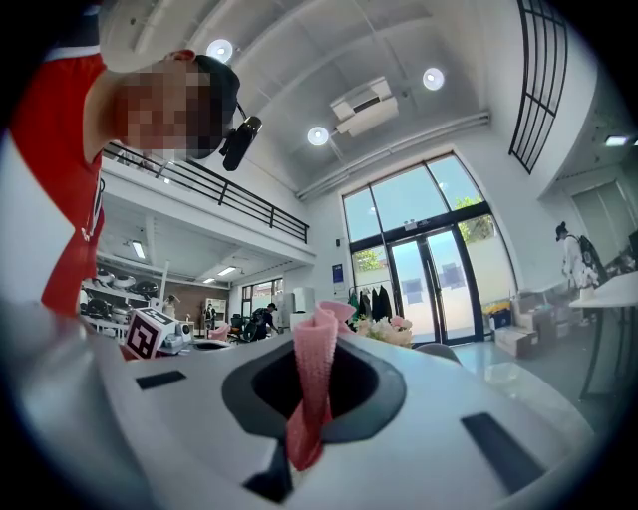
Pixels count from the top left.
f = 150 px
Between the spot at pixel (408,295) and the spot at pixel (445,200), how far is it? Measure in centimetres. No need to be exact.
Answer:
248cm
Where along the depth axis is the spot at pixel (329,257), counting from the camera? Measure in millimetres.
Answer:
4148mm
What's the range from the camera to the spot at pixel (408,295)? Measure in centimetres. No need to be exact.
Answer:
302cm
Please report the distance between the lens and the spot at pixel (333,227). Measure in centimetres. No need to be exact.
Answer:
433cm
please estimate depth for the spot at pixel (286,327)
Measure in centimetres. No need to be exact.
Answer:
398cm
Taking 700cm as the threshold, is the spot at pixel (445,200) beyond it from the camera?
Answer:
no
